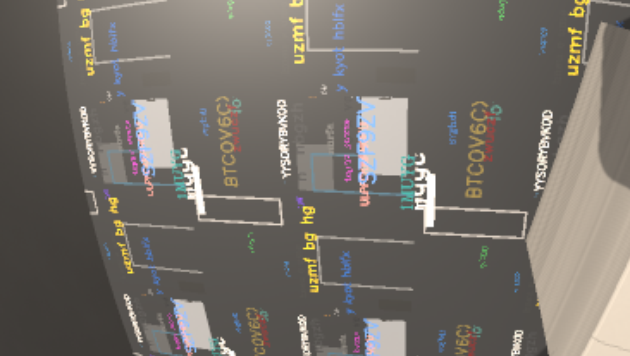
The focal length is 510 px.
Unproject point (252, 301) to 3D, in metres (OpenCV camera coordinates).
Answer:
(-0.017, 0.032, 0.132)

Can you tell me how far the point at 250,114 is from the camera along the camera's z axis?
113 mm

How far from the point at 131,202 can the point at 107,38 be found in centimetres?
4.2

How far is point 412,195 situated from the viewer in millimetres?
109

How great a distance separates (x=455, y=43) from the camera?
9.5 cm

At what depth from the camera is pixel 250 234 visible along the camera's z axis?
12.4cm

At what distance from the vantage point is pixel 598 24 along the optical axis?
0.086 meters

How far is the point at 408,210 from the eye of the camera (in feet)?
0.364

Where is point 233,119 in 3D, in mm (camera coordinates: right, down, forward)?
(-18, -13, 114)

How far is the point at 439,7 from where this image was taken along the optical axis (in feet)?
0.308

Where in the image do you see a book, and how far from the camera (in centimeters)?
(420, 109), 10.2 centimeters

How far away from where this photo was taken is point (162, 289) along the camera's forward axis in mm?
139
